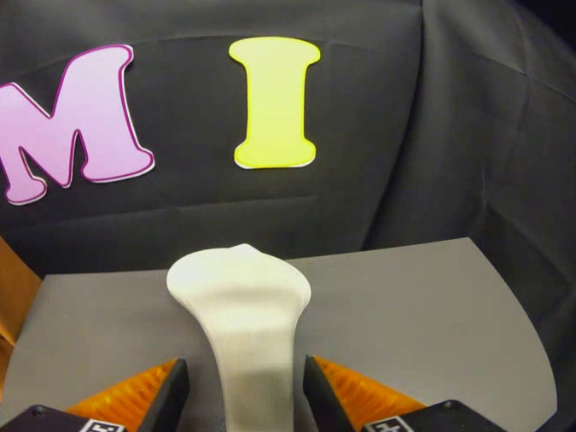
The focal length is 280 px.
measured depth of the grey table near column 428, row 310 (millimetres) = 195
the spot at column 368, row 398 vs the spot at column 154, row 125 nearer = spot at column 368, row 398
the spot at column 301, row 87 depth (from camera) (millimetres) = 500
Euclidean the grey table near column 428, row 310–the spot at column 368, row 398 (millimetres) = 132
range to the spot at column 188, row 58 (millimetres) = 401
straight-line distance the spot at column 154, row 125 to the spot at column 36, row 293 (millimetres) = 390
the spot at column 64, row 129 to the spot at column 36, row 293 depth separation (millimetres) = 193
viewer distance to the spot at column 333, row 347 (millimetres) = 168
